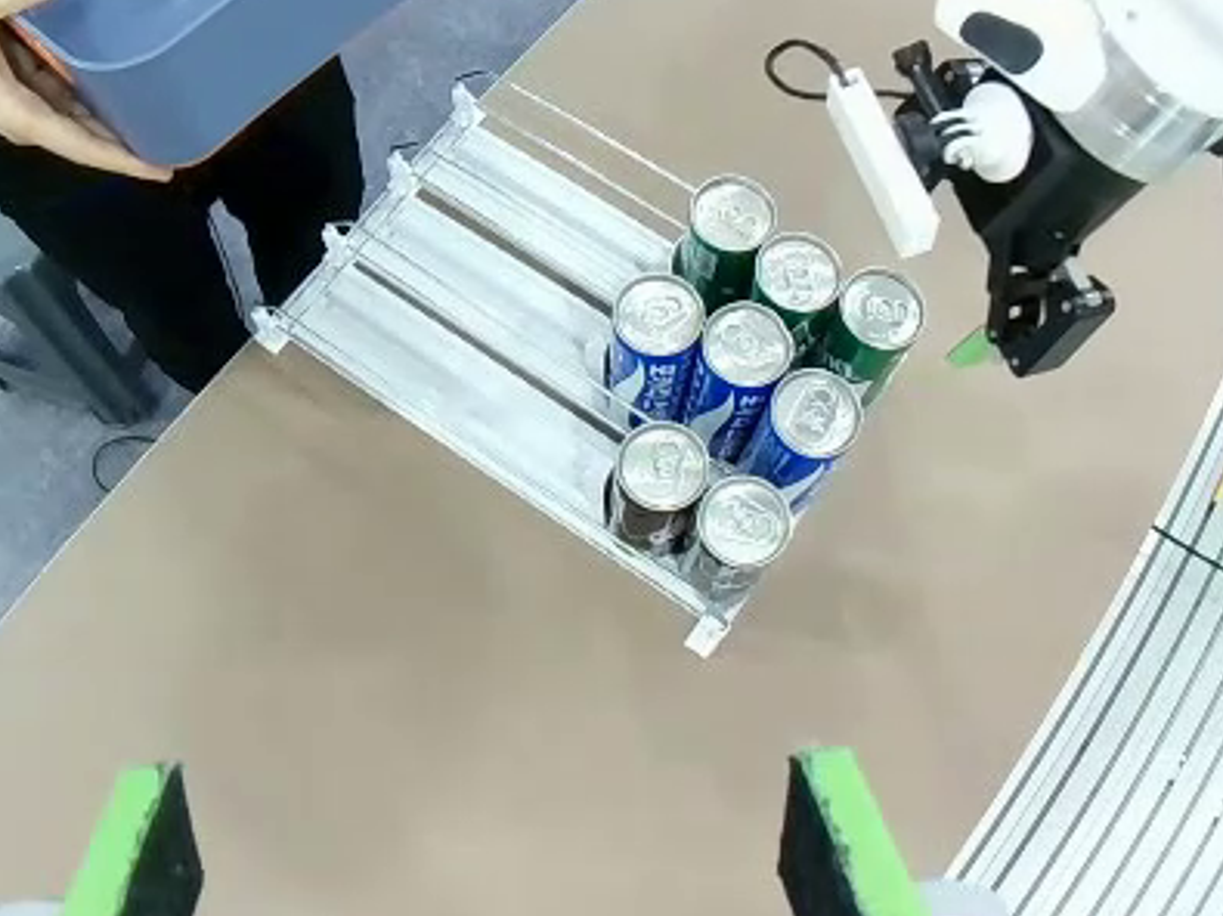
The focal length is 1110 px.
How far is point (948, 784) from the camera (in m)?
0.651
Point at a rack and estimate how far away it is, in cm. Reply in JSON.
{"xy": [456, 301], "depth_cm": 77.4}
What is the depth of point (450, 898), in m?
0.647
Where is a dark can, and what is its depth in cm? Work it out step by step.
Pixel: (661, 462)
Endpoints: (615, 474), (698, 499)
Size in the image = √((698 - 615)² + (499 - 474)²) = 87 px
Actual size ≈ 4.7 cm
Depth = focal length × actual size / size in the image = 1110 × 4.7 / 87 = 60.0 cm
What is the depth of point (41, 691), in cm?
70.1
